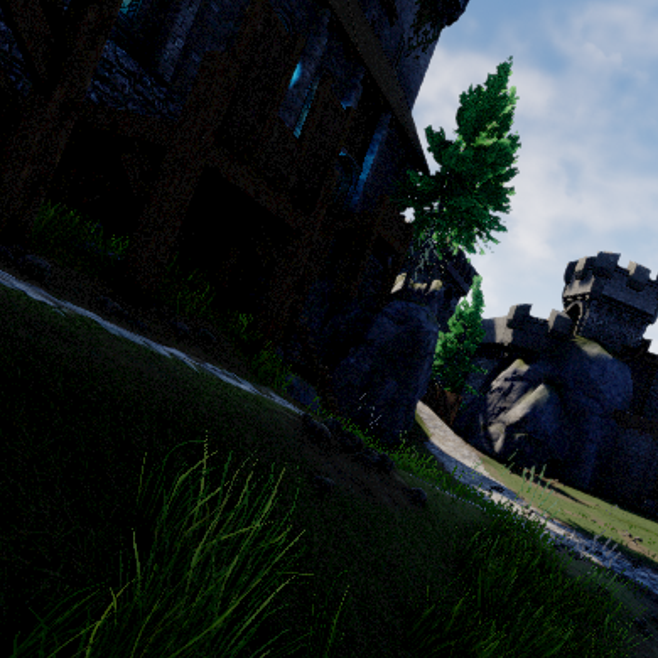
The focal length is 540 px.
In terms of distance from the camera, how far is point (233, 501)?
3.25 m

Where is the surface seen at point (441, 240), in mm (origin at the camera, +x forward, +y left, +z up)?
(26907, -5727, 4426)

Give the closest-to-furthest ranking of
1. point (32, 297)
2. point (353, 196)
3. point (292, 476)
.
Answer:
point (32, 297), point (292, 476), point (353, 196)

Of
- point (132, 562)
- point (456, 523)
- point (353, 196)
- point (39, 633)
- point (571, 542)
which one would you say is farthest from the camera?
point (353, 196)

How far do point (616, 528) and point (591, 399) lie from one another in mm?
15545

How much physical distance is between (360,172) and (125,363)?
22.3 meters

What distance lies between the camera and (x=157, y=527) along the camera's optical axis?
2.54 metres

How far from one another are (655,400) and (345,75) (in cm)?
3463

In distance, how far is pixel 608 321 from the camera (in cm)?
3976

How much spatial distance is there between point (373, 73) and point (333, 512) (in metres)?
22.0

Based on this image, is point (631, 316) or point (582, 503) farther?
point (631, 316)

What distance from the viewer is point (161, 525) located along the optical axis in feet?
8.44

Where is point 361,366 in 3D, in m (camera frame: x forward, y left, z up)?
(22.44, -1.45, -1.62)

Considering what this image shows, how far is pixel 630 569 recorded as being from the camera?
1429cm

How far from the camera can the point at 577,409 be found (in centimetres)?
3507

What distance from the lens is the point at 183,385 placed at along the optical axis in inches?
148

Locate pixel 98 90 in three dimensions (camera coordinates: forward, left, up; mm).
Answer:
(13322, 5029, 5303)

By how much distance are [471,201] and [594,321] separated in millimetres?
22065

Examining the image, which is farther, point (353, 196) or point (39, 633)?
point (353, 196)

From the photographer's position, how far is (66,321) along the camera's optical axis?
336cm

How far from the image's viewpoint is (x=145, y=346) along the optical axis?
4.05 metres

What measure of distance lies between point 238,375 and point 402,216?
15.9 m
